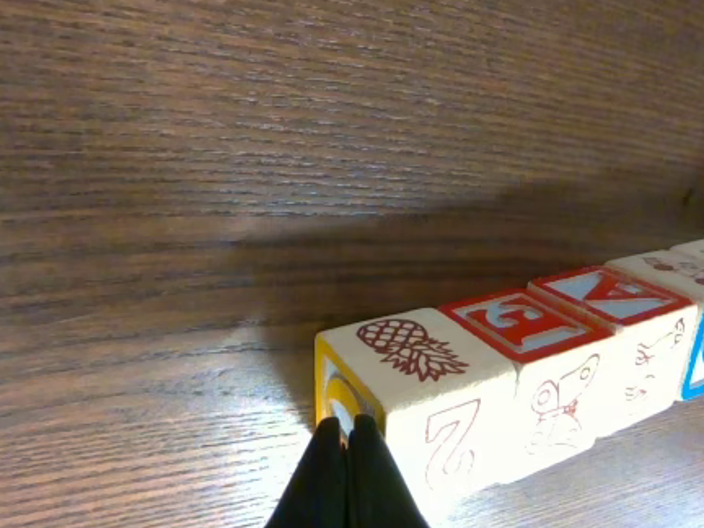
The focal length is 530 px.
Query: how far away is the spot at 136,519 from the camera in this shot
I need it in cm. Answer in JSON.
Result: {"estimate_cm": 11.0}
Query: Could you estimate how much farther the spot at 554,507 is from the camera than the spot at 323,426? I need it in cm. Answer in JSON.
Result: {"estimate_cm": 9.8}
Query: How far is the spot at 178,28 to the spot at 554,507? I need it in cm. Answer in JSON.
Result: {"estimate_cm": 18.9}
Query: the depth at the spot at 119,160? I need it in cm. Answer in JSON.
Result: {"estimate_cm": 8.7}
Query: What's the as-the-crow-flies distance from the spot at 313,134 to the spot at 119,160? I need it in cm. Answer in JSON.
Result: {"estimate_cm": 3.5}
Query: What's the camera's distance to the spot at 313,134? I need it in cm. Answer in JSON.
Result: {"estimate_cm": 10.1}
